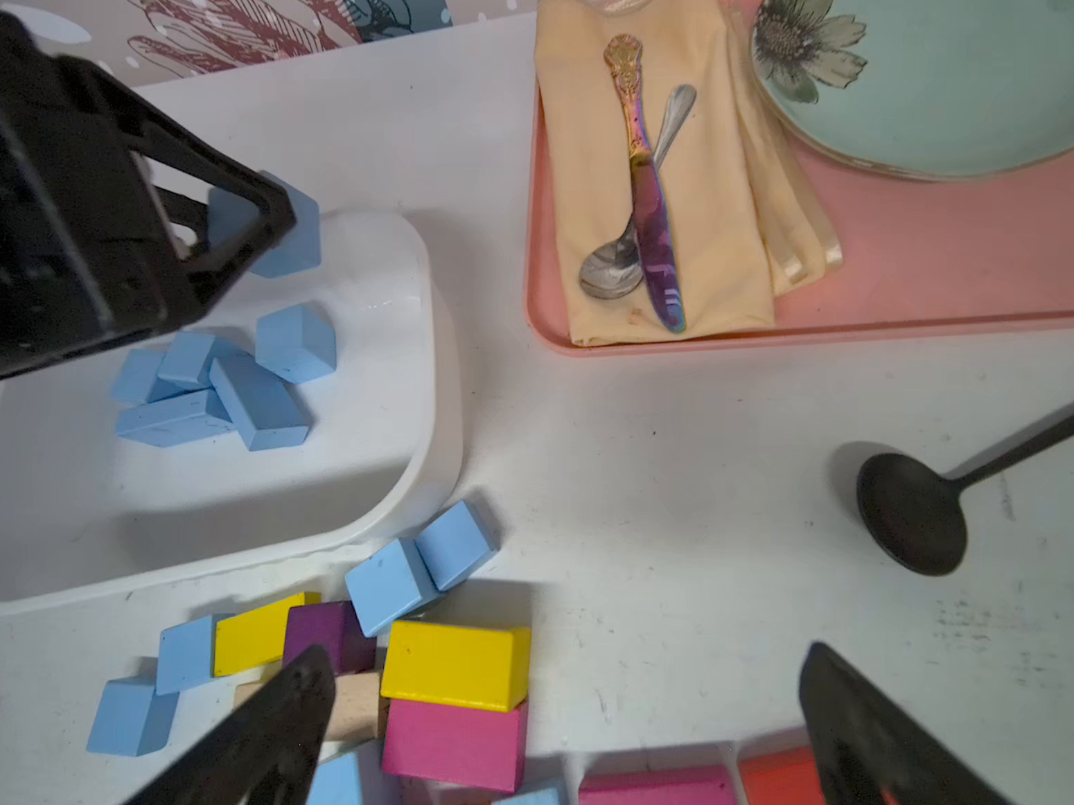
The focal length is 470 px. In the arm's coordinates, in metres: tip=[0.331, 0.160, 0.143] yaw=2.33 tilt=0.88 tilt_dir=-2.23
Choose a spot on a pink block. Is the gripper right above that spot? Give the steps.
Pink block: pixel (678, 794)
Where the gripper would land: (617, 638)
Gap right in the image ≈ 0.023 m
Gap up in the image ≈ -0.050 m
Image right, in the arm's axes = (cos(yaw), sin(yaw)) = (cos(2.33), sin(2.33)) = (-0.688, 0.725)
Image up, in the arm's axes = (-sin(yaw), cos(yaw)) = (-0.725, -0.688)
Move = gap right × image right + gap up × image up = 0.023 × (-0.688, 0.725) + (-0.050) × (-0.725, -0.688) = (0.020, 0.051) m
Target = tip + move = (0.331, 0.160) + (0.020, 0.051) = (0.351, 0.211) m
Distance to move = √(0.020² + 0.051²) = 0.055 m
Lined up (within 0.02 m)? 0.055 ≥ 0.02, so no
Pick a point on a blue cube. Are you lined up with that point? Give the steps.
Blue cube: pixel (392, 589)
Where the gripper would land: (617, 638)
Gap right in the image ≈ -0.099 m
Gap up in the image ≈ 0.018 m
Image right, in the arm's axes = (cos(yaw), sin(yaw)) = (cos(2.33), sin(2.33)) = (-0.688, 0.725)
Image up, in the arm's axes = (-sin(yaw), cos(yaw)) = (-0.725, -0.688)
Move = gap right × image right + gap up × image up = -0.099 × (-0.688, 0.725) + 0.018 × (-0.725, -0.688) = (0.055, -0.084) m
Target = tip + move = (0.331, 0.160) + (0.055, -0.084) = (0.386, 0.076) m
Distance to move = √(0.055² + (-0.084)²) = 0.100 m
Lined up (within 0.02 m)? 0.100 ≥ 0.02, so no
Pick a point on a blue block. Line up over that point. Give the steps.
Blue block: pixel (134, 719)
Where the gripper would land: (617, 638)
Gap right in the image ≈ -0.235 m
Gap up in the image ≈ -0.037 m
Image right, in the arm's axes = (cos(yaw), sin(yaw)) = (cos(2.33), sin(2.33)) = (-0.688, 0.725)
Image up, in the arm's axes = (-sin(yaw), cos(yaw)) = (-0.725, -0.688)
Move = gap right × image right + gap up × image up = -0.235 × (-0.688, 0.725) + (-0.037) × (-0.725, -0.688) = (0.189, -0.145) m
Target = tip + move = (0.331, 0.160) + (0.189, -0.145) = (0.520, 0.015) m
Distance to move = √(0.189² + (-0.145)²) = 0.238 m
Lined up before moving (within 0.02 m)? 0.238 ≥ 0.02, so no
